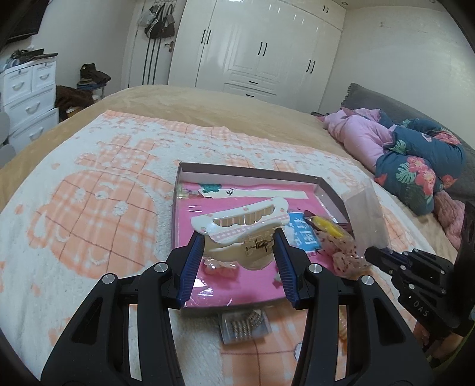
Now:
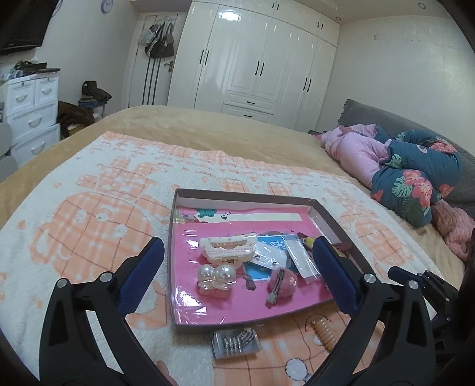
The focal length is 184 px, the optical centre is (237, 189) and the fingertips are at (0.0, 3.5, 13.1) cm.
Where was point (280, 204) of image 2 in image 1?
[286, 181]
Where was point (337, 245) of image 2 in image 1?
[344, 225]
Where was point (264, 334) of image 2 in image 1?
[273, 316]
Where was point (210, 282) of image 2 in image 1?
[217, 260]
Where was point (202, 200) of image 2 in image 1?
[206, 175]
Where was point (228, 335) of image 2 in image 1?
[237, 318]
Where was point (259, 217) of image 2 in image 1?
[265, 193]
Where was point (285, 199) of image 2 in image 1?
[291, 176]
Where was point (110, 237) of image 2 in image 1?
[110, 215]
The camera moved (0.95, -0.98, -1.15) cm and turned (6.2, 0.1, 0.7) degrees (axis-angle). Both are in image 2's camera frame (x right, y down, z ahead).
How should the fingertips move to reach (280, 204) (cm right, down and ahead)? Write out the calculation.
Same point in image 1: (286, 181)
Lens distortion: small
With the camera's turn undone = (286, 181) rotated by (-6.2, -0.1, -0.7) degrees = (286, 200)
Disparity in x = 286 − 280 = 6 px, too small to triangulate
Depth by eye ≈ 37.3 cm
Right of the camera ≈ 9.0 cm
Down from the camera ≈ 3.2 cm
From the fingertips = (right, down, depth) − fingertips = (9.0, 3.2, 37.3) − (0.0, 3.5, 13.1) = (9.0, -0.3, 24.2) cm
Between the fingers? no
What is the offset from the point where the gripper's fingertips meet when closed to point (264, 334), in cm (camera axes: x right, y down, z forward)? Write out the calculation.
Same point in image 1: (273, 316)
Lens distortion: too large to triangulate
Depth by eye ≈ 15.6 cm
Right of the camera ≈ 3.0 cm
Down from the camera ≈ 16.3 cm
From the fingertips = (right, down, depth) − fingertips = (3.0, 16.3, 15.6) − (0.0, 3.5, 13.1) = (3.0, 12.8, 2.5) cm
Between the fingers? no
